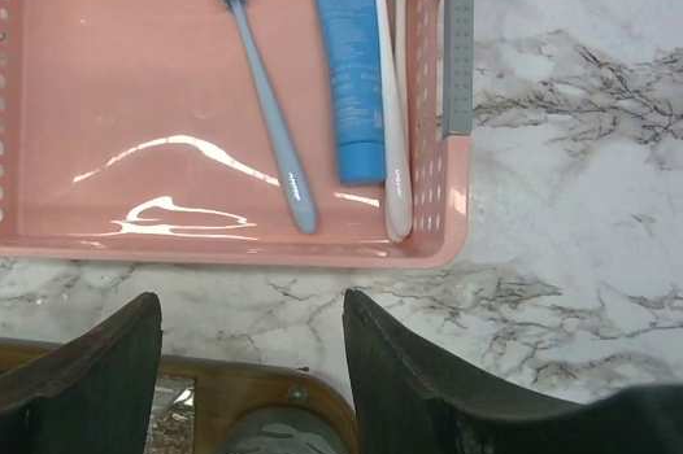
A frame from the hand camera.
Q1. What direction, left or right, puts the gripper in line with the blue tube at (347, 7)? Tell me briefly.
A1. right

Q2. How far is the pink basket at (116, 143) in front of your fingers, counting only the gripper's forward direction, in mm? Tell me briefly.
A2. Close to 192 millimetres.

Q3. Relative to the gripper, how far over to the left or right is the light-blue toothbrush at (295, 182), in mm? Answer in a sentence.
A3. It comes to 22 millimetres right.

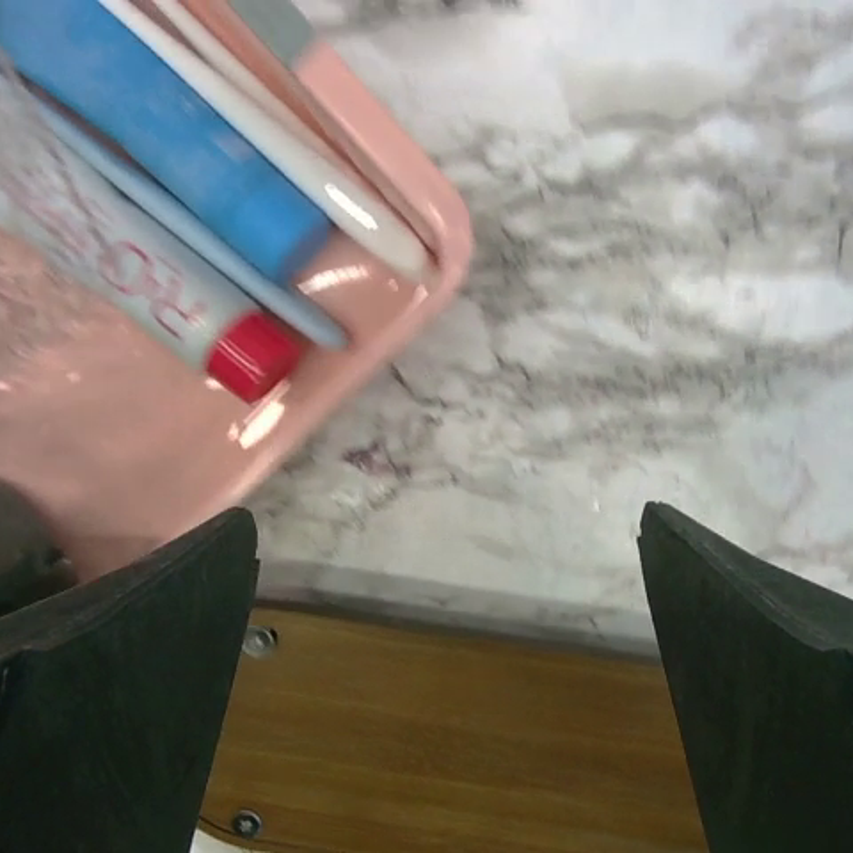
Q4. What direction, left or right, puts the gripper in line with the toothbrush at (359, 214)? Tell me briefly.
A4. left

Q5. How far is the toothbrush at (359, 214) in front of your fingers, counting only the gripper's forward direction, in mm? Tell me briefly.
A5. Close to 125 millimetres.

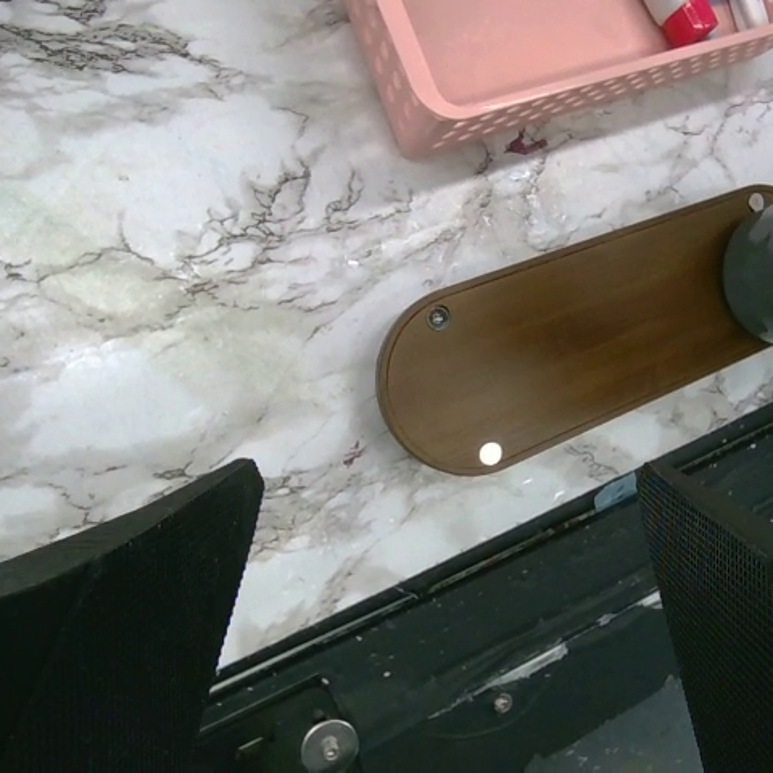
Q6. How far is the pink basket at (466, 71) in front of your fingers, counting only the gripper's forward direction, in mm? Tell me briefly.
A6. Close to 284 millimetres.

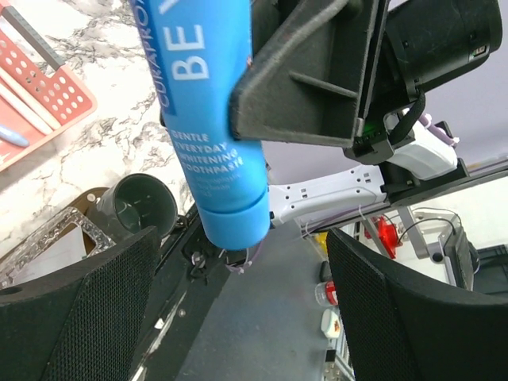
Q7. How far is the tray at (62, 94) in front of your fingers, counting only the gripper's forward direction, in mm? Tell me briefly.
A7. Close to 292 millimetres.

